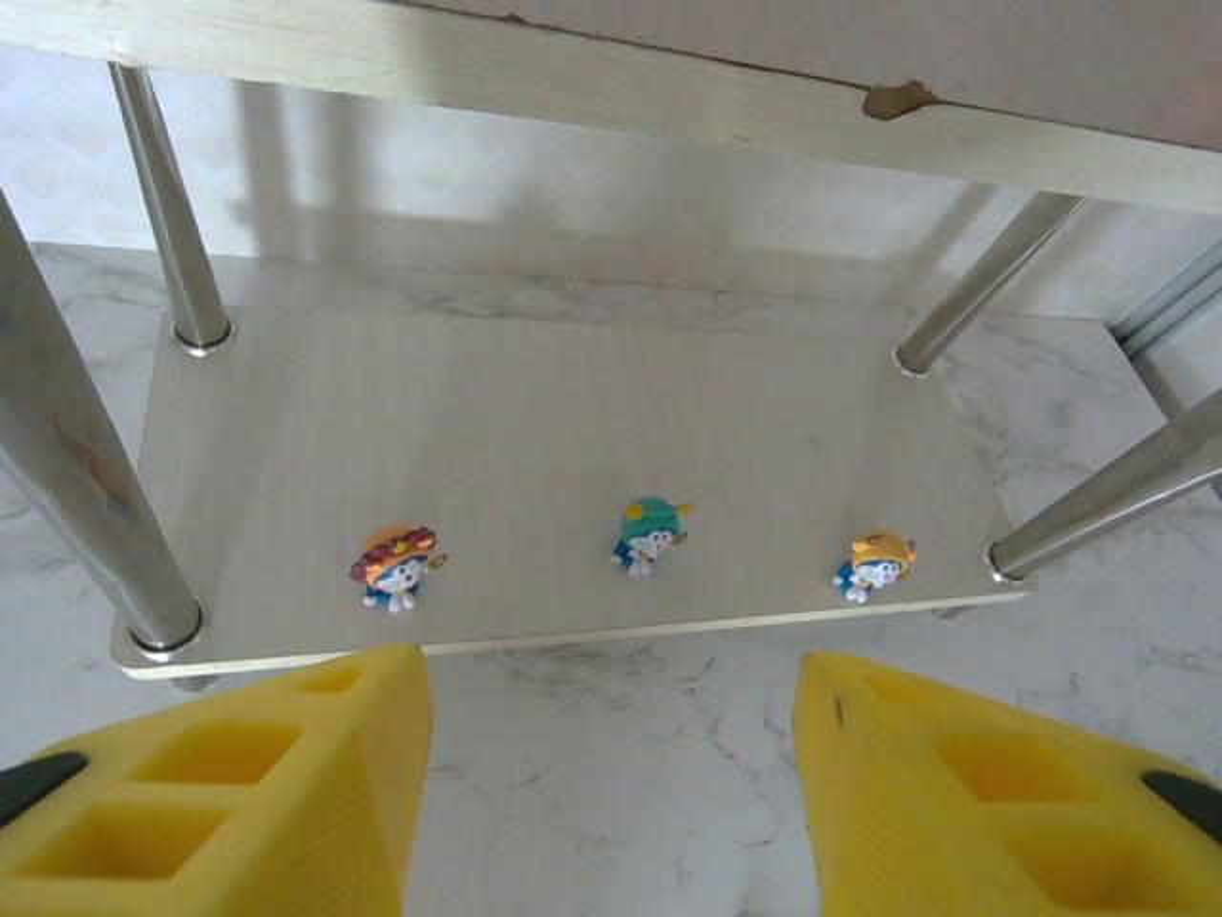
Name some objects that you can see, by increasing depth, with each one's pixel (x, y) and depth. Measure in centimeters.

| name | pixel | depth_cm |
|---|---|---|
| toy figurine with yellow hat | [392, 564] | 31.3 |
| toy figurine with green hat | [650, 526] | 35.9 |
| toy figurine with yellow hat | [879, 558] | 39.0 |

